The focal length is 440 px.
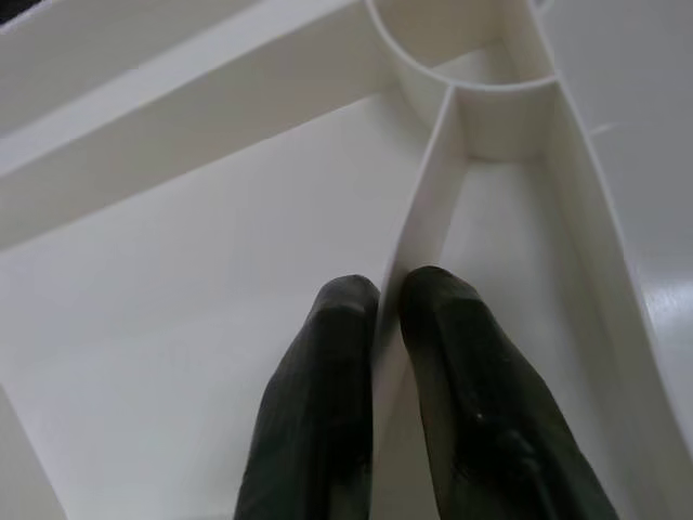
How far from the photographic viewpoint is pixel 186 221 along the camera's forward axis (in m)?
0.150

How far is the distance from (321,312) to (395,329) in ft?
0.088

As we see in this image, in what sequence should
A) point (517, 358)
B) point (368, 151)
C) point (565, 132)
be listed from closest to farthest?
1. point (517, 358)
2. point (565, 132)
3. point (368, 151)

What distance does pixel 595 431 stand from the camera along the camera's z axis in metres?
0.088

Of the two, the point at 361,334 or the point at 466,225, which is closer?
the point at 361,334

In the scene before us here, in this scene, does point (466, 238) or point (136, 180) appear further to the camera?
point (136, 180)

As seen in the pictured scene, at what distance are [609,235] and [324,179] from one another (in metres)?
0.079

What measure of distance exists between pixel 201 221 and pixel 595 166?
0.382 ft

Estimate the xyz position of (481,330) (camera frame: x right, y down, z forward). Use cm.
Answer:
(2.0, 1.1, 6.7)

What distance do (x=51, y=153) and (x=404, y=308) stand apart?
5.46 inches

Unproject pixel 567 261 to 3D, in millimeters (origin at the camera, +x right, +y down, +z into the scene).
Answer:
(50, 1, 102)

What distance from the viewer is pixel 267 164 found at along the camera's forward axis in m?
0.145

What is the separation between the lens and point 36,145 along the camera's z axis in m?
0.152

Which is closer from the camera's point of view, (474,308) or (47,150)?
(474,308)

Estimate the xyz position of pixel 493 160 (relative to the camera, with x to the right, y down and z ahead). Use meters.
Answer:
(0.036, -0.025, 0.114)

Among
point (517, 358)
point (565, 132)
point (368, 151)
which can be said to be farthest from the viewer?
point (368, 151)

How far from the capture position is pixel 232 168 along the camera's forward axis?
5.92 inches

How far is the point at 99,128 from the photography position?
138 mm

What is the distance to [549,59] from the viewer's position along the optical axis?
0.316ft

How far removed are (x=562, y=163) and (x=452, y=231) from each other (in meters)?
0.031

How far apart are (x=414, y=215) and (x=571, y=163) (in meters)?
0.038

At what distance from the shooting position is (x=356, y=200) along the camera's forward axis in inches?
5.11

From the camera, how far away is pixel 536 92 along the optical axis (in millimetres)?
95
